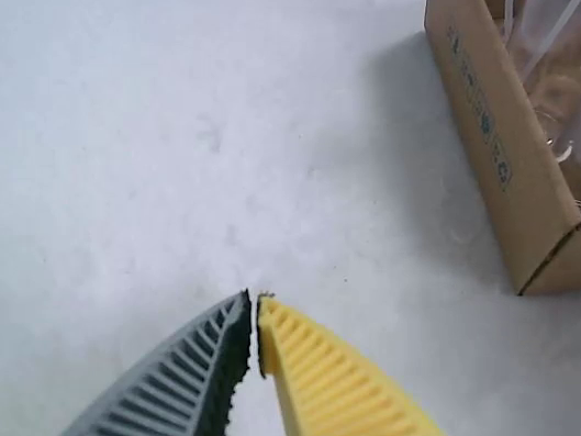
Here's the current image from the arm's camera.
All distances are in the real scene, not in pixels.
d(the spot at pixel (63,333), the spot at pixel (578,384)): 185mm
the spot at pixel (320,105) vs the spot at pixel (446,294) closest: The spot at pixel (446,294)
farther from viewpoint the spot at pixel (578,384) vs the spot at pixel (63,333): The spot at pixel (63,333)
the spot at pixel (337,156) camera depth: 221mm
estimated depth of the spot at pixel (196,198): 218mm
d(the spot at pixel (446,294), the spot at pixel (337,156)): 76mm
